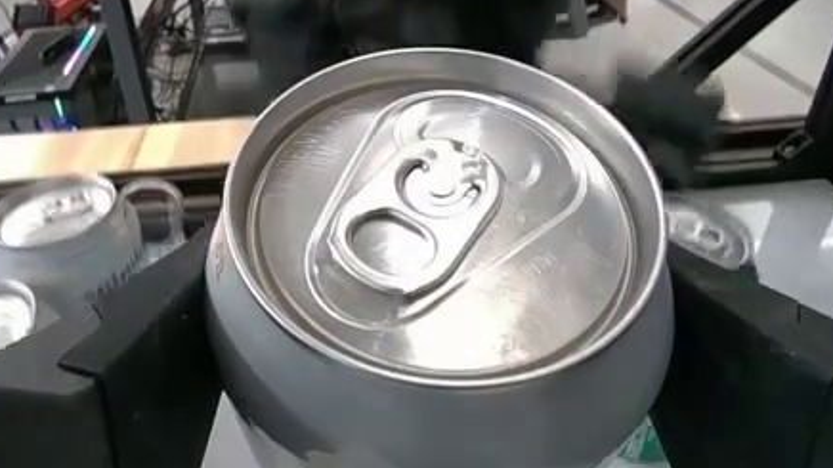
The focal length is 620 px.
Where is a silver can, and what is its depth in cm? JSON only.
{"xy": [438, 277], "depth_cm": 7.7}
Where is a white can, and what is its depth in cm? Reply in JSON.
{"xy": [64, 247], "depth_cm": 25.0}
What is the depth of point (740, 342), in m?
0.072
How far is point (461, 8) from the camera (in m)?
0.204
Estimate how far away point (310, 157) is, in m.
0.091
